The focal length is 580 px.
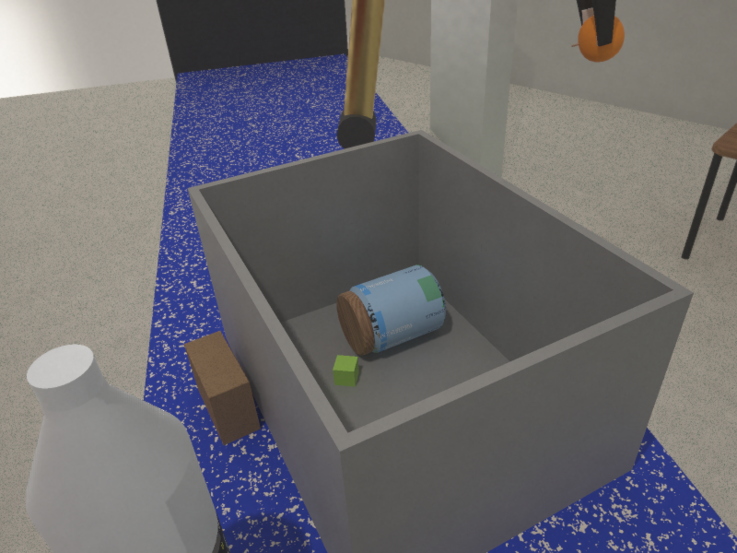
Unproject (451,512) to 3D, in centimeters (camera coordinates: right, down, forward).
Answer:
(6.4, 18.1, 44.3)

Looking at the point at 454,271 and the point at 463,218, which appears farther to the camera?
the point at 454,271

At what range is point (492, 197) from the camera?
2.055 ft

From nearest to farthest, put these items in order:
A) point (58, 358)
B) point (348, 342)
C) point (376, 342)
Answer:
point (58, 358)
point (376, 342)
point (348, 342)

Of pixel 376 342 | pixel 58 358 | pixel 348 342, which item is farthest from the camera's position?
pixel 348 342

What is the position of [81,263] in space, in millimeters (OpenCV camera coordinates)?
(-1204, -56, 2423)

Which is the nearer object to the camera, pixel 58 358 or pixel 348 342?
pixel 58 358

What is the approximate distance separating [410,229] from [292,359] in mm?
430

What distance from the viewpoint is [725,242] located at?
7.565ft

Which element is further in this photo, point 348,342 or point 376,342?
point 348,342

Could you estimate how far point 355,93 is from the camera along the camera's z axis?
82.9cm

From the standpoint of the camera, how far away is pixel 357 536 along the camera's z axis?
39.8 centimetres

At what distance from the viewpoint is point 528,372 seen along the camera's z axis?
39.2cm

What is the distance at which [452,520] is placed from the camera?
0.450 metres

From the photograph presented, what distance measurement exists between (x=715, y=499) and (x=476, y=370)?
43.54 inches

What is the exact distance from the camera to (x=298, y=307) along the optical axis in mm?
780

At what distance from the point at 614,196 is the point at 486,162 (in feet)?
1.982

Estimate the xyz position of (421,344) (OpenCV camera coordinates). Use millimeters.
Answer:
(67, 86, 730)

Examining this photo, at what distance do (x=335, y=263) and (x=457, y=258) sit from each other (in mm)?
161

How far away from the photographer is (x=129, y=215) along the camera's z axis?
2745mm

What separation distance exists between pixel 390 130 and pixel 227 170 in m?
0.384

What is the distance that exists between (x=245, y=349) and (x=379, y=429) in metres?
0.290

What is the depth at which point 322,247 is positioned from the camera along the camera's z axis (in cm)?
74.8
